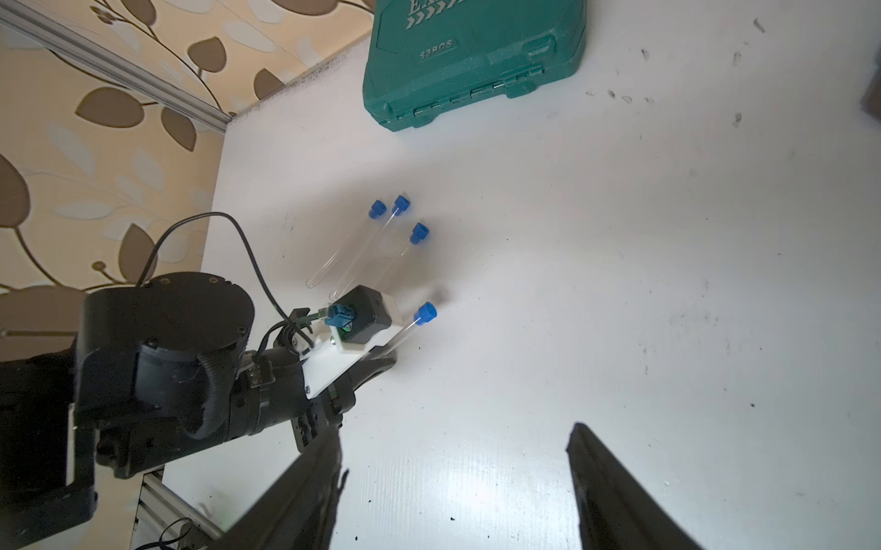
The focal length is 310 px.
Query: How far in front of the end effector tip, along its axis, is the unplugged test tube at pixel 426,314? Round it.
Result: ~0.19 m.
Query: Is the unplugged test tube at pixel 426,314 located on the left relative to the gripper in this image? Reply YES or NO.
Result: YES.
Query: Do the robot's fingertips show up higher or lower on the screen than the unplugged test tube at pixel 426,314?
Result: Lower.
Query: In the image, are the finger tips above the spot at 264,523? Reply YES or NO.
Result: YES.
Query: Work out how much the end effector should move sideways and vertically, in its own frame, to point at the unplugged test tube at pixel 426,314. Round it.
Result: Left: 0.02 m, down: 0.09 m.
